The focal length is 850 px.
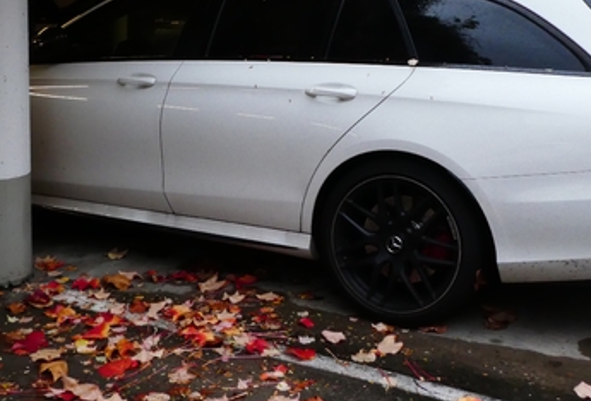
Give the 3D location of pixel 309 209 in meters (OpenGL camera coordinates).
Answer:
(0.07, -0.05, -4.35)

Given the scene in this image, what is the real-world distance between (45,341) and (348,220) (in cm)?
154

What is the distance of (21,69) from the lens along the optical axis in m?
4.51

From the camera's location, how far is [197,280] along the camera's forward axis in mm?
4874

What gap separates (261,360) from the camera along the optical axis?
12.6ft

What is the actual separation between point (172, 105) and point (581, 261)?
7.47 ft

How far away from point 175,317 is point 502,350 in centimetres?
158

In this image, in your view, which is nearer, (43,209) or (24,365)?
(24,365)

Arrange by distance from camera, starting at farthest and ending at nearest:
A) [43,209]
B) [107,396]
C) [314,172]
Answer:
1. [43,209]
2. [314,172]
3. [107,396]

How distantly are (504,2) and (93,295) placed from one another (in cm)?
260

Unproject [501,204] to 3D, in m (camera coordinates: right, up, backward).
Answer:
(0.92, -0.02, -3.84)

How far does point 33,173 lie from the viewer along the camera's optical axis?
5340mm

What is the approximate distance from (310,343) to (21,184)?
5.99 ft

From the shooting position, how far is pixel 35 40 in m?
5.44

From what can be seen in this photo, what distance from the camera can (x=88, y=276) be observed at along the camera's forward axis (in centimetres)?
493

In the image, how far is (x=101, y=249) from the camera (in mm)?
5425

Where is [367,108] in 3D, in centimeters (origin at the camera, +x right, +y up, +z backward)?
(35, 44, -409)

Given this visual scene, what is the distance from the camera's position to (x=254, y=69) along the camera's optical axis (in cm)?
447

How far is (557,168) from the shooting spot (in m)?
3.72

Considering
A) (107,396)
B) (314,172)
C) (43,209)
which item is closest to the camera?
(107,396)

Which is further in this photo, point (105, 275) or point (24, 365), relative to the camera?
point (105, 275)

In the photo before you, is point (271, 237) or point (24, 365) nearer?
point (24, 365)

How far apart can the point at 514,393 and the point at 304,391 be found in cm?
87
